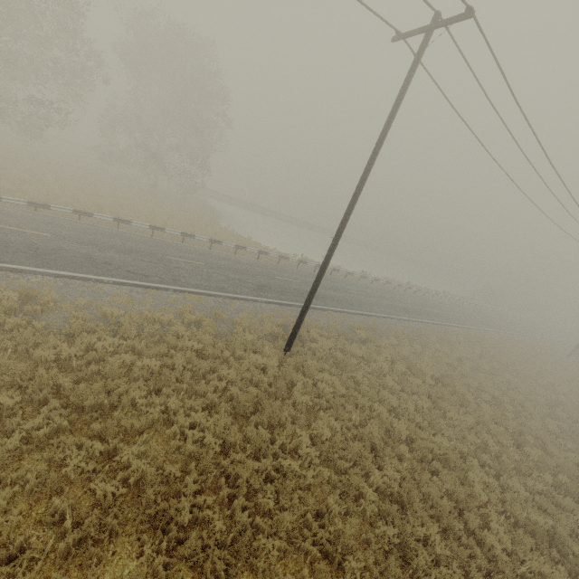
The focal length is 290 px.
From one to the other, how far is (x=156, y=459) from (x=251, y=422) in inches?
105

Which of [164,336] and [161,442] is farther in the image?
[164,336]

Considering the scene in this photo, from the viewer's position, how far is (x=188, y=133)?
102 feet

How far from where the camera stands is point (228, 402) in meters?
9.02

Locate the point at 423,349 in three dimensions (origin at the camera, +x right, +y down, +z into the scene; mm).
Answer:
(8795, 3939, 18953)

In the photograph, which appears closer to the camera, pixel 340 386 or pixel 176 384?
pixel 176 384

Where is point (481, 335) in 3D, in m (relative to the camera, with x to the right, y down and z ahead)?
(17.79, 4.23, 26.80)

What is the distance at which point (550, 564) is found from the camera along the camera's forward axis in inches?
299

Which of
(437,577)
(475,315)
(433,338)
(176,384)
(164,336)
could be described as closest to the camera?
(437,577)

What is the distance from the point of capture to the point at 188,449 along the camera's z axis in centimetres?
696

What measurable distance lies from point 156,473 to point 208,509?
1298mm

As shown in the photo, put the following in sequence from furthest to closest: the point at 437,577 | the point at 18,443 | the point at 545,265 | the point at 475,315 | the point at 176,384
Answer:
1. the point at 545,265
2. the point at 475,315
3. the point at 176,384
4. the point at 437,577
5. the point at 18,443

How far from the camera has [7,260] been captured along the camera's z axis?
35.6 ft

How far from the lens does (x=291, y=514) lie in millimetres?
6531

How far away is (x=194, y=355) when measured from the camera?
9.70 metres

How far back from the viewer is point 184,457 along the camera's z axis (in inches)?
273

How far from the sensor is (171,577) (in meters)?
4.85

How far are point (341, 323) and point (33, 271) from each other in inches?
590

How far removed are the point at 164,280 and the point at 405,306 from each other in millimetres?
21895
